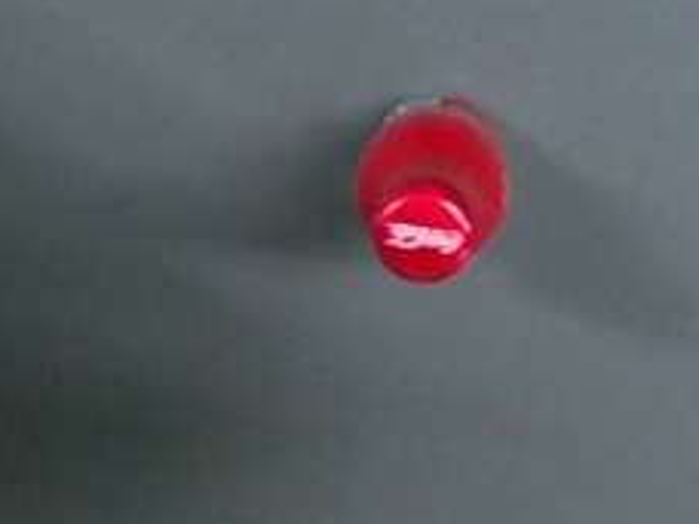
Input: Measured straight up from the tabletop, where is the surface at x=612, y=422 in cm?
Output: 0.0 cm.
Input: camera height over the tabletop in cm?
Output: 51.3 cm.
